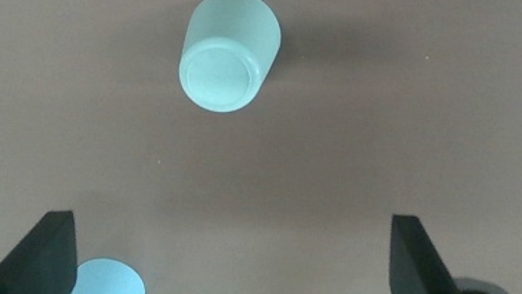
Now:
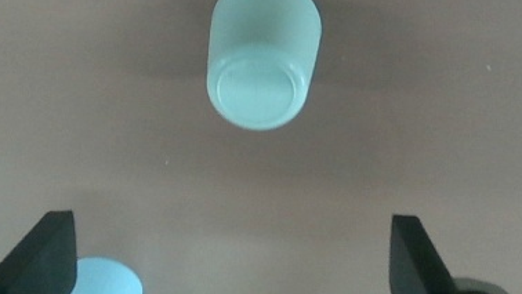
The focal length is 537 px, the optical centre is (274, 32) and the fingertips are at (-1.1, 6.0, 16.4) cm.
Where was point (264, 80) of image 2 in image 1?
[223, 67]
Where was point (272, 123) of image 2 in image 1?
[234, 106]
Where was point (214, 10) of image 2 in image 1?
[189, 21]
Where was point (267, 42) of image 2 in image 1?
[226, 36]
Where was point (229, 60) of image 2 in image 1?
[195, 53]
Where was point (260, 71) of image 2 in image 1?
[220, 60]
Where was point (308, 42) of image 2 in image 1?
[265, 39]
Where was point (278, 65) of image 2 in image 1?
[235, 56]
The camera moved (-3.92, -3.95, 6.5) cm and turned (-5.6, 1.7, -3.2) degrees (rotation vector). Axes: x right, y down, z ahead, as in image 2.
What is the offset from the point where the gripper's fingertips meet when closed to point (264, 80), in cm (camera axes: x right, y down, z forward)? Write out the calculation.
Same point in image 1: (223, 67)
Lens distortion: small
Without the rotation = (223, 67) rotated by (5.6, -1.7, 3.2) degrees = (207, 11)
Shift in y = 11 - 80 = -69 px
Pixels from centre = 11 - 32 = -21 px
Depth = (focal length × move down - pixels from centre × move ahead) / shift = (537 × (-3.95) - (-21) × 6.5) / (-69) = (-2121.15 - (-136.5)) / (-69) = -1984.65 / (-69) = 28.8 cm
Right of the camera = (x - centre x) × depth / focal length = (264 - 274) × 28.8 / 537 = -0.5 cm
Down from the camera = (y - centre y) × depth / focal length = (80 - 32) × 28.8 / 537 = 2.6 cm
From the fingertips = (right, down, depth) - fingertips = (-0.5, 2.6, 28.8) - (-1.1, 6.0, 16.4) = (0.6, -3.4, 12.4) cm
Between the fingers? no
